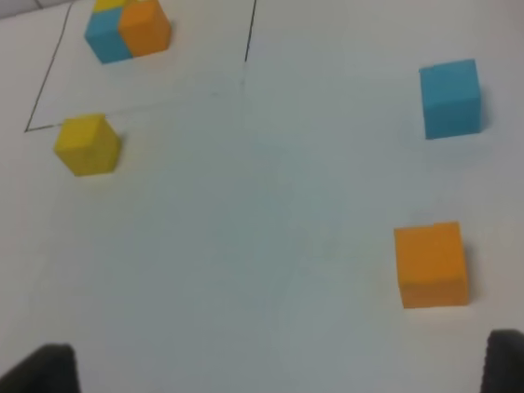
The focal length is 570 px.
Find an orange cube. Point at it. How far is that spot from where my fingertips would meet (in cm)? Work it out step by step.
Where the fingertips would meet: pixel (268, 363), depth ~ 12.0 cm
Orange cube: pixel (429, 251), depth ~ 35.0 cm
Forward = object depth - fingertip depth = 35.0 - 12.0 = 23.0 cm
Right of the fingertips ~ 10.3 cm
Down from the fingertips ~ -1.2 cm
Distance = sqrt(forward**2 + right**2 + down**2) = sqrt(23.0**2 + 10.3**2 + (-1.2)**2) = 25.2 cm
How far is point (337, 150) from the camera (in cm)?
46.6
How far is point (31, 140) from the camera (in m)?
0.58
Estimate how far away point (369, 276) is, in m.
0.39
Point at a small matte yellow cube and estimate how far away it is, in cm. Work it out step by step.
Pixel: (88, 144)
Edges: (54, 149), (120, 141)
Size in the image = sqrt((120 - 54)**2 + (149 - 141)**2) = 66 px
Physical size ~ 6.0 cm
Depth = focal length * physical size / size in the image = 570 * 6.0 / 66 = 51.8 cm
